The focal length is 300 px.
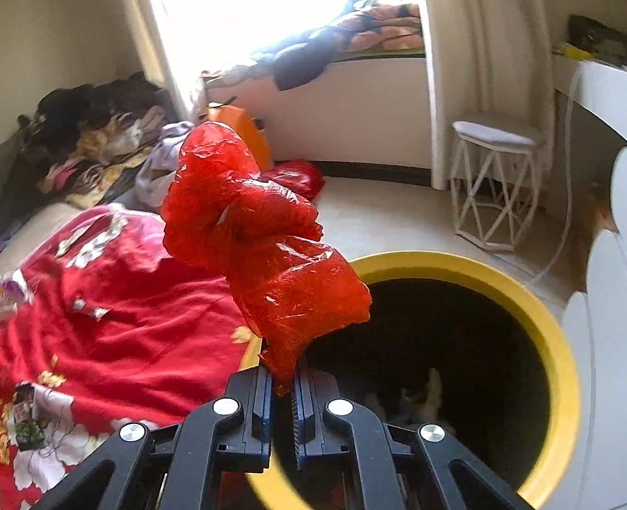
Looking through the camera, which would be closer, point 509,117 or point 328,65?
point 509,117

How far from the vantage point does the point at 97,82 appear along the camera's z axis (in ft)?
5.787

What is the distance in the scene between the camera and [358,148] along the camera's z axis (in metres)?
1.499

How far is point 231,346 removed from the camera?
0.849ft

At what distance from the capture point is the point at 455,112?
961mm

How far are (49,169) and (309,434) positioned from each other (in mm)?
1908

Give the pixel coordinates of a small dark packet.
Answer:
(26,417)

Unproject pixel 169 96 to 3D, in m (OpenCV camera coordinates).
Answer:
(-0.887, -1.039, 1.566)

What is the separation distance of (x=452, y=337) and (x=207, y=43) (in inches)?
87.75

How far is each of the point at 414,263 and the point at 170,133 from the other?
60.91 inches

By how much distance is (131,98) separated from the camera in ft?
4.735

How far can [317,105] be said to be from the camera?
4.669 feet

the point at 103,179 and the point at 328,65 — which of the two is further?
the point at 103,179

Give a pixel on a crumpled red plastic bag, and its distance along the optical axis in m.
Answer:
(257, 246), 0.120 m

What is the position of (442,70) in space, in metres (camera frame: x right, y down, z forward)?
(0.479, -0.663, 0.857)

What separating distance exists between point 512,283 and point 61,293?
62.0cm

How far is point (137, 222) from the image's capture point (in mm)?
494

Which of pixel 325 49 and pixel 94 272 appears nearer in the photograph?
pixel 94 272

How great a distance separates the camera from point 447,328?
0.292 metres
